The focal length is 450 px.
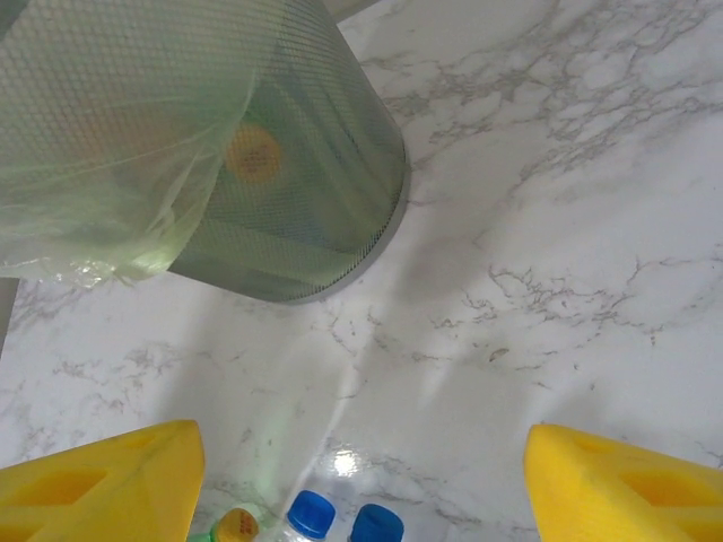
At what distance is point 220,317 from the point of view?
1.448 ft

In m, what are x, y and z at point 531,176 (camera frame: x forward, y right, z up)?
(0.331, 0.127, 0.073)

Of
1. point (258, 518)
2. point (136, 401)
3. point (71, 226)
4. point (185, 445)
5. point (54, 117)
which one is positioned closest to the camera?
point (185, 445)

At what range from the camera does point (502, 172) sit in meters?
0.344

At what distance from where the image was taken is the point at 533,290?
0.305 meters

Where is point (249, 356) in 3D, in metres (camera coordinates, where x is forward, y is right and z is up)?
(0.409, -0.103, -0.075)

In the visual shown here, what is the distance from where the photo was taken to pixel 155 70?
16.9cm

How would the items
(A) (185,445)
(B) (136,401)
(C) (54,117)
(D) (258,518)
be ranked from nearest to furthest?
(A) (185,445)
(C) (54,117)
(D) (258,518)
(B) (136,401)

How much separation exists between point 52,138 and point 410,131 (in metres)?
0.294

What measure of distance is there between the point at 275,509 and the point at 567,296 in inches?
10.72

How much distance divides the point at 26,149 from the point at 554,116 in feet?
1.085

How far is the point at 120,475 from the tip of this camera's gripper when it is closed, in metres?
0.046

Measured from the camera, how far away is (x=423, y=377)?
0.324 m

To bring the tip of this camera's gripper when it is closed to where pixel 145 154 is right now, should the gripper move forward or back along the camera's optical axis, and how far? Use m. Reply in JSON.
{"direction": "forward", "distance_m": 0.097}

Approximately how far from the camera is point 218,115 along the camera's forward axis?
0.202m

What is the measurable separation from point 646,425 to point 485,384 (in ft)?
0.309

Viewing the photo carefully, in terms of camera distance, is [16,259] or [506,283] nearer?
[16,259]

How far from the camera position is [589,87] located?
13.04 inches

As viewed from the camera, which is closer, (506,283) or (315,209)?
(315,209)

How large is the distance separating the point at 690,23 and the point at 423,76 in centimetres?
20.2

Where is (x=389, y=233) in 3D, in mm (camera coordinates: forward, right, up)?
(367, 23, 34)

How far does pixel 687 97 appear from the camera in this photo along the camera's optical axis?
0.970 feet

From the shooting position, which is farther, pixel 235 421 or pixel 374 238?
pixel 235 421

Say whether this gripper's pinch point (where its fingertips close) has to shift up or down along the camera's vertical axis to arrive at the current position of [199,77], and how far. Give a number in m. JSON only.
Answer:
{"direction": "up", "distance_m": 0.118}

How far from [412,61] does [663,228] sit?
0.882 ft

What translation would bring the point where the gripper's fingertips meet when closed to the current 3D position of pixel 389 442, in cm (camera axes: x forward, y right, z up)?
(22.8, 2.0, -8.5)

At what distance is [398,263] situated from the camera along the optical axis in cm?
36.3
